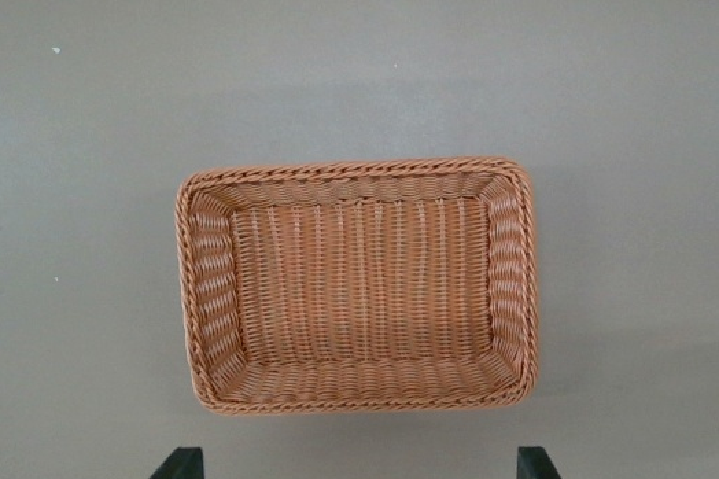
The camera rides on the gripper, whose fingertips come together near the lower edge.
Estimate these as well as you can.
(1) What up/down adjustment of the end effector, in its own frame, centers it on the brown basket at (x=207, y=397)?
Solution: 0.107 m down
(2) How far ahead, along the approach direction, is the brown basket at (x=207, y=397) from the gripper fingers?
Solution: Approx. 0.354 m
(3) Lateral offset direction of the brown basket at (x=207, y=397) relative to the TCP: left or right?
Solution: Left
